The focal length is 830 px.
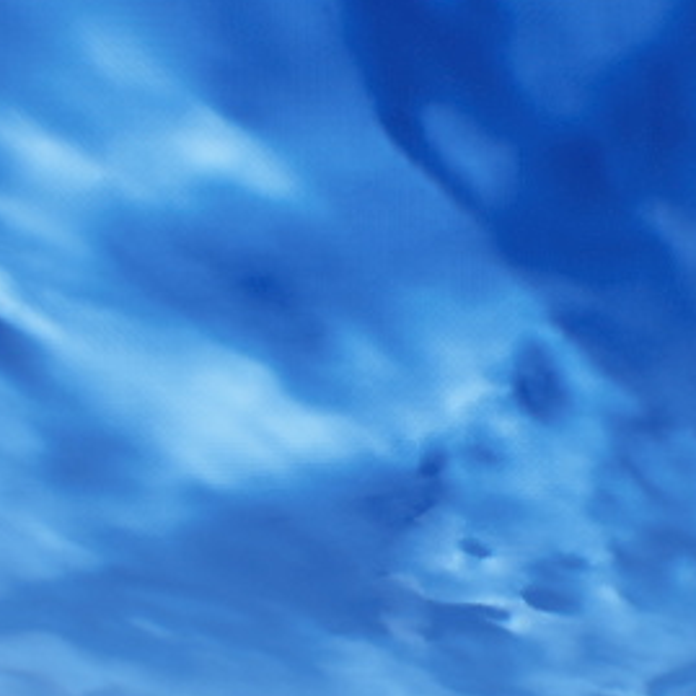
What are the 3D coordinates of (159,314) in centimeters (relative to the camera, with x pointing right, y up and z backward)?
(-197, 27, -918)

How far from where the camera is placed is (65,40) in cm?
764

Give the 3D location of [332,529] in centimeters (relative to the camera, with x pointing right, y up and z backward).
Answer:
(-18, -249, -1094)

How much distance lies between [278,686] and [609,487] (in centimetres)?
697

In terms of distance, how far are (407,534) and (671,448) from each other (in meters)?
3.58

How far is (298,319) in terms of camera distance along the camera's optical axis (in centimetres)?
902

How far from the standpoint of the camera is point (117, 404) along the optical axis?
10.0 metres

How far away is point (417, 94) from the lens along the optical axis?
24.6 feet

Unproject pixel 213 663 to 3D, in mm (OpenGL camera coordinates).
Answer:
(-2198, -5263, -13226)

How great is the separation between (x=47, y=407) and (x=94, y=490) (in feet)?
4.65

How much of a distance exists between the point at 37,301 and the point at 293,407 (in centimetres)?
293

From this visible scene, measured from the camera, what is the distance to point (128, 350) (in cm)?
952

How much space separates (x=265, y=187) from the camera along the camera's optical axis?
322 inches

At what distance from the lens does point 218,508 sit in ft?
35.8

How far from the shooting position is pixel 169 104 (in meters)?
7.85

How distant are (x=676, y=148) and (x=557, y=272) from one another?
5.09ft

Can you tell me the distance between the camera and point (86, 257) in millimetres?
8871

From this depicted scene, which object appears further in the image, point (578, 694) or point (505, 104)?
point (578, 694)

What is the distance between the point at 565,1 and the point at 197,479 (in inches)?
268
